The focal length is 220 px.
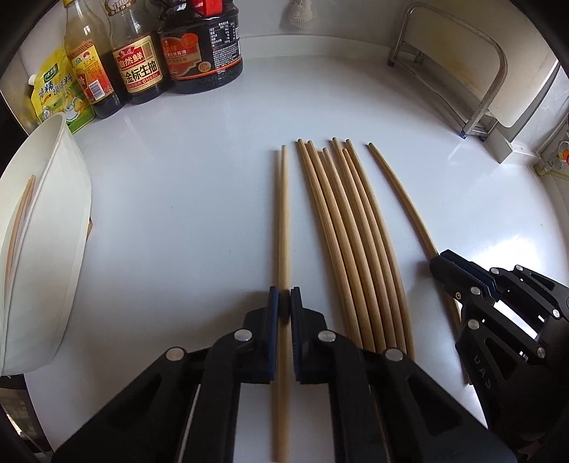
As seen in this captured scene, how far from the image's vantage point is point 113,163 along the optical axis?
17.0cm

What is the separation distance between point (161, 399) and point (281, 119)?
0.22 meters

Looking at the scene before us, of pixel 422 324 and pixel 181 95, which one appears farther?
pixel 181 95

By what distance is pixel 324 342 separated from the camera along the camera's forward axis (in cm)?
7.5

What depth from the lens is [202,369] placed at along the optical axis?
6.6 centimetres

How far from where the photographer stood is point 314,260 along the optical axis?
13.9 cm

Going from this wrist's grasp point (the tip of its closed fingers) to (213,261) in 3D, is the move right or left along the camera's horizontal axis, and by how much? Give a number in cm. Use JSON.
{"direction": "left", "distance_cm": 4.6}

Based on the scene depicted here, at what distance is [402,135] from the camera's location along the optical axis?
19.3 cm

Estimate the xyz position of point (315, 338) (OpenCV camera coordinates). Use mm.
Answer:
(12, 39, 79)

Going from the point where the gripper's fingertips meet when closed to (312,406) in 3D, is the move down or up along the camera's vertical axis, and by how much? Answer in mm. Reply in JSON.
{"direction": "down", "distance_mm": 67}

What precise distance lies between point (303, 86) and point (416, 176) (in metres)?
0.17

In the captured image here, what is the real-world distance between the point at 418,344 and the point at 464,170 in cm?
21.0

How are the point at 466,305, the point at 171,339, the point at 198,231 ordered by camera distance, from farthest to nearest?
the point at 198,231, the point at 171,339, the point at 466,305

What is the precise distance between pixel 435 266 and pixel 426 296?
23 mm

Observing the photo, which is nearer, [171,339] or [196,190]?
[171,339]

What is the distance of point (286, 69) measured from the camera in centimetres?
23.9

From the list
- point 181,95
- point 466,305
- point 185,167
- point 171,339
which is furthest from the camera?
point 181,95

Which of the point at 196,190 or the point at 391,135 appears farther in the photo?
the point at 391,135

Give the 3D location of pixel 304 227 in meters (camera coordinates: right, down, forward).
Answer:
(0.014, -0.008, 0.147)

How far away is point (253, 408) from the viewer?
102 mm

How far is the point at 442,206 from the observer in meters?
0.16

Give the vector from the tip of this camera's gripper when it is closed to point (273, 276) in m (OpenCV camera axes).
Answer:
(-0.006, -0.011, 0.004)

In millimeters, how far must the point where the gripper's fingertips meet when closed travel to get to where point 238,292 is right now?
28

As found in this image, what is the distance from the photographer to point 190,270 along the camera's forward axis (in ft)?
0.44

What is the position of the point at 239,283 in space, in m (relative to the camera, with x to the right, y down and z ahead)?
(-0.027, 0.027, 0.132)

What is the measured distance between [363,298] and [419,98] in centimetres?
32.5

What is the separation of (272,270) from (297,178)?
0.07 m
